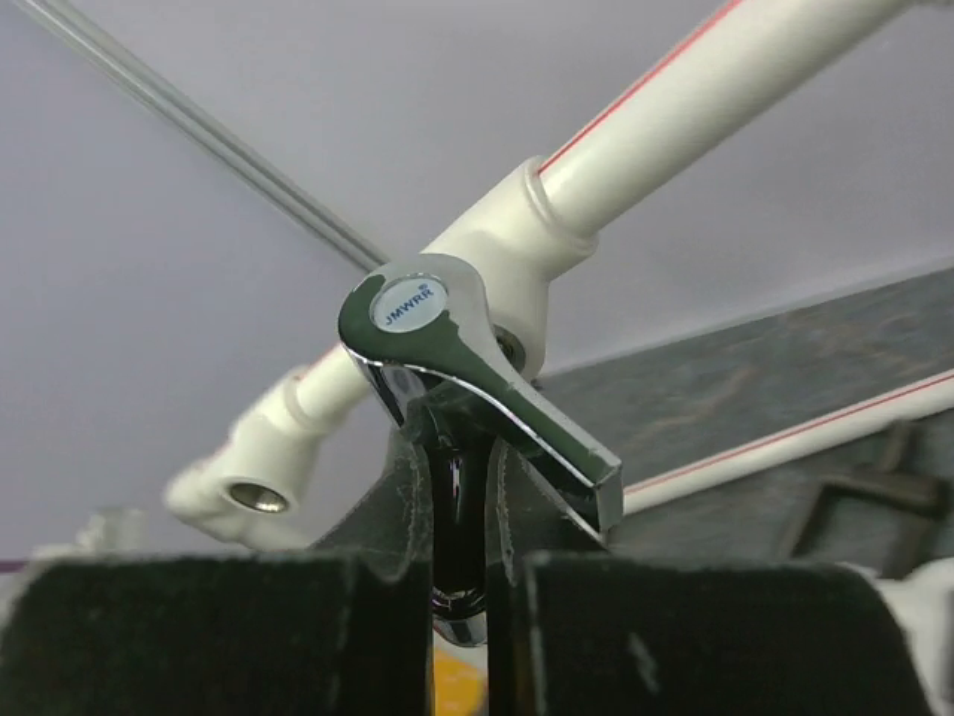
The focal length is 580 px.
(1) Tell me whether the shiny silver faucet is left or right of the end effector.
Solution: left
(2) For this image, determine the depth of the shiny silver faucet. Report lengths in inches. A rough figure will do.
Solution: ~5 inches
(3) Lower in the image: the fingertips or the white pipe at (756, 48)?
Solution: the fingertips
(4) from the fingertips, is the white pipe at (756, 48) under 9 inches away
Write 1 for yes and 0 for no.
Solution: 1
